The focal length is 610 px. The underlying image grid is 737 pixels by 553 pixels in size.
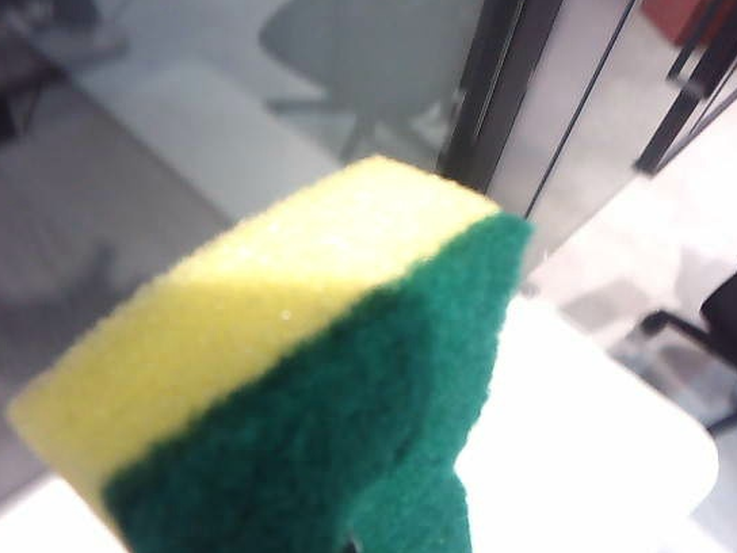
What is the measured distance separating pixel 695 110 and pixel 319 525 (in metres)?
2.25

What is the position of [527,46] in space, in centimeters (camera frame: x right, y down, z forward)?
(18.6, -26.9, 72.9)

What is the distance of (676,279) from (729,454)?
548 millimetres

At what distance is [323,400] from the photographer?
2.85 inches

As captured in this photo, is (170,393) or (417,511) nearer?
(170,393)

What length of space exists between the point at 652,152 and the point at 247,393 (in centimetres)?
230.0

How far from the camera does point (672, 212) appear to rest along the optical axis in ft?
6.63

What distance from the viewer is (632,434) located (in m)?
0.67

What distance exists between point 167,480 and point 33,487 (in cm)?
59.1

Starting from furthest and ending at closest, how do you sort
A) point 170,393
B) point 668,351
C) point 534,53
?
point 668,351 → point 534,53 → point 170,393

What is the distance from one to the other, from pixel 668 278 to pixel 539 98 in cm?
122.2

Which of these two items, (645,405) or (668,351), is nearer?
(645,405)

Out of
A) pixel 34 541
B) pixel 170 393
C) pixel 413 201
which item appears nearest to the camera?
pixel 170 393

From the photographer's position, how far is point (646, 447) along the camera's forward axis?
0.66 m

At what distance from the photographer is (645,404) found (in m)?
0.70

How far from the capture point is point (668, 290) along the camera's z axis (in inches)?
70.92

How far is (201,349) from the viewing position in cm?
7.0

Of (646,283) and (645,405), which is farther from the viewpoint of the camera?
(646,283)

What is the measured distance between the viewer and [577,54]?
83.9cm

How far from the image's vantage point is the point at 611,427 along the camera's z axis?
674 mm

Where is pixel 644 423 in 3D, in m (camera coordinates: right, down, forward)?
(0.306, 0.163, 0.684)

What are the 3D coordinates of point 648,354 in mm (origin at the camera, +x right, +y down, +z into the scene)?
(748, 209, 1653)
